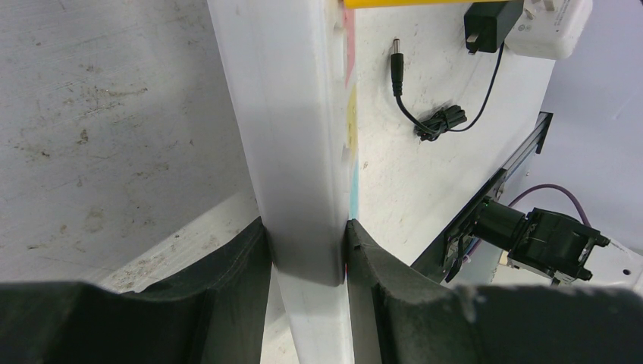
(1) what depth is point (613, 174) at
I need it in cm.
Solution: About 62.5 cm from the camera.
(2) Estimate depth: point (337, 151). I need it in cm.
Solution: 10.3 cm from the camera.
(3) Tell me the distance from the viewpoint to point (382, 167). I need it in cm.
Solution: 26.0 cm from the camera.
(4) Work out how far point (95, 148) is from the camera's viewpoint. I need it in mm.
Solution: Approximately 114 mm.
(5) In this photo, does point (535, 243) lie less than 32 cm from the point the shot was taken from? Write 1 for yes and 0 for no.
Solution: 0
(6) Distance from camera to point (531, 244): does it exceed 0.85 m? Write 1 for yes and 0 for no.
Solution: 0
